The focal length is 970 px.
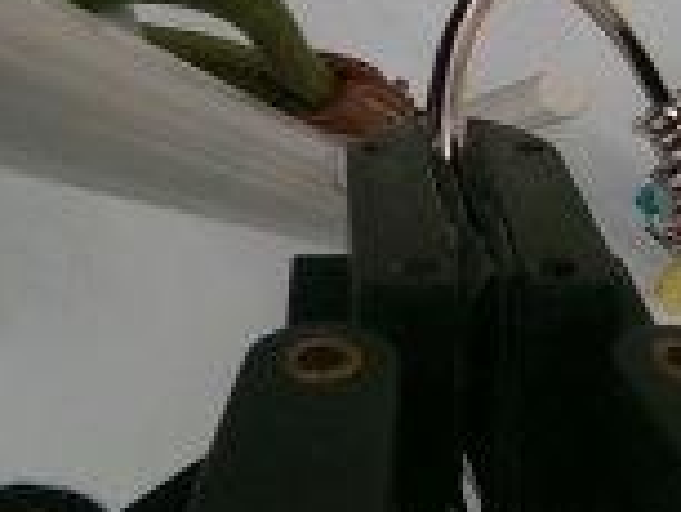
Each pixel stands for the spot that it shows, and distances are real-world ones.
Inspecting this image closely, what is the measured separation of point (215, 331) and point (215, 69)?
188 mm

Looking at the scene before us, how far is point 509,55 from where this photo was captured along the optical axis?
0.293 metres

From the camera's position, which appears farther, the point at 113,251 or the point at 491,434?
the point at 113,251

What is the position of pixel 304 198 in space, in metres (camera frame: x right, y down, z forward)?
(-0.006, -0.010, 0.155)

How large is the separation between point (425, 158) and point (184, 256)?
229 mm

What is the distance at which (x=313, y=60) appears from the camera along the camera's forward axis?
15.4 cm

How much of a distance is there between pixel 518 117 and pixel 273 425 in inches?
2.37

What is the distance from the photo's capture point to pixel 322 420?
0.067 m

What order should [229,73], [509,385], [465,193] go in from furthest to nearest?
[229,73] > [465,193] > [509,385]

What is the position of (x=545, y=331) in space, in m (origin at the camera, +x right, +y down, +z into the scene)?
(0.017, 0.006, 0.080)

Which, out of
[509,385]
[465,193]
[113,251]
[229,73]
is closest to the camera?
[509,385]

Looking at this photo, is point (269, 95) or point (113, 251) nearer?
point (269, 95)

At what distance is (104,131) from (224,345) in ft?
0.731

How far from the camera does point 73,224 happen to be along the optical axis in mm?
353

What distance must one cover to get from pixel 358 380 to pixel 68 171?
55 mm

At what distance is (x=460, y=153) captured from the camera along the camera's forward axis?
12.1cm

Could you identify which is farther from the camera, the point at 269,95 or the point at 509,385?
the point at 269,95

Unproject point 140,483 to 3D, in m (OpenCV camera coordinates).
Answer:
(-0.067, 0.075, 0.335)

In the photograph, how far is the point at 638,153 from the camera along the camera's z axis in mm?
277

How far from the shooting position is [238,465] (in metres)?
0.063

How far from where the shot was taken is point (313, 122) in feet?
0.533

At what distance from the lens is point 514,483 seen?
0.274 feet
